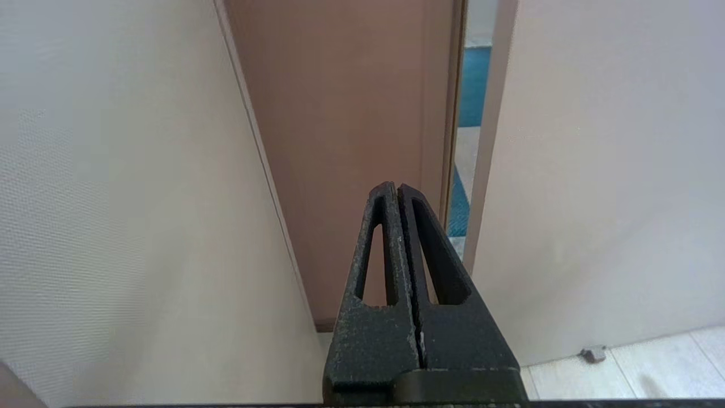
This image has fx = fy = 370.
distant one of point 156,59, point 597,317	Point 597,317.
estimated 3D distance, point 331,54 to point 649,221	0.606 metres.
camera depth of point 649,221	0.611 metres.
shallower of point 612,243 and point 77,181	Point 77,181.
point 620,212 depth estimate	0.596 metres.
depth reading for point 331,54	0.613 metres.
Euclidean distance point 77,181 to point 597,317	0.876 metres.
